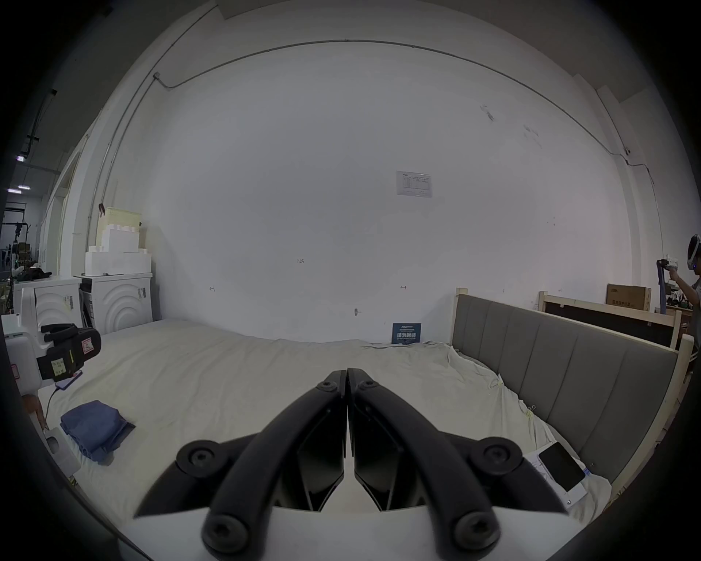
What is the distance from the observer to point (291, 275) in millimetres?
1205

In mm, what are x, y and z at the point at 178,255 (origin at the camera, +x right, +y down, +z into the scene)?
(-1311, -198, 1214)

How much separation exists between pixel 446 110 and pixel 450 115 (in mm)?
62

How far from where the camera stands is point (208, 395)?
49.8cm

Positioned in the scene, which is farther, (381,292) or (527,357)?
(381,292)

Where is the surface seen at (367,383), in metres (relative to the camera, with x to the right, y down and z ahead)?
(0.007, 0.046, 0.086)

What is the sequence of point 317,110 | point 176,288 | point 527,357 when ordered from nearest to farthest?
point 527,357, point 317,110, point 176,288

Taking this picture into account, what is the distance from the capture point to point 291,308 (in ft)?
3.98

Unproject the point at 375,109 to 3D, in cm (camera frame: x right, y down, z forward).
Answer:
(17.5, -120.1, 112.6)

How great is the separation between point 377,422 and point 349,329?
1.17m

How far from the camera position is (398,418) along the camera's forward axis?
0.06m

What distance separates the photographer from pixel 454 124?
112.2 cm

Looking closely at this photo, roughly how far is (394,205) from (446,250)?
0.42 meters

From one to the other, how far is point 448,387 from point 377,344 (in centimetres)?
56.8

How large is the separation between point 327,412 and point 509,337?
79.9 cm

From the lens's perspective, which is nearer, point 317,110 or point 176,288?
point 317,110

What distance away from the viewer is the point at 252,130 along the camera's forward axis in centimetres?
114.5

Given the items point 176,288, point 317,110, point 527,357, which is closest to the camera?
point 527,357

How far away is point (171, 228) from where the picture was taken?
3.950 ft

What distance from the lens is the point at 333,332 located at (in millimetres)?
1215

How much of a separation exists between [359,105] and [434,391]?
171.1 cm

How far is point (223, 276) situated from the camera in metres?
1.21

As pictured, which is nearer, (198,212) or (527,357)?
(527,357)
